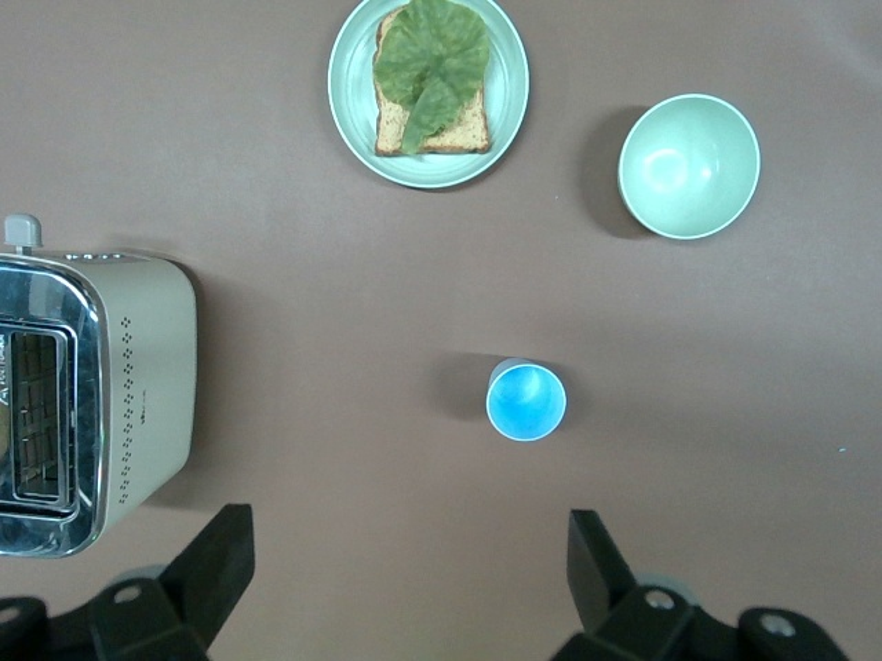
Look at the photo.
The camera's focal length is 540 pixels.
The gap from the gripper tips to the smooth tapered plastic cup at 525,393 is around 43 centimetres.
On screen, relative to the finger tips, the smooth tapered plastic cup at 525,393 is higher.
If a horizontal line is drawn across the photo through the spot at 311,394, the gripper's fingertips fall below it.
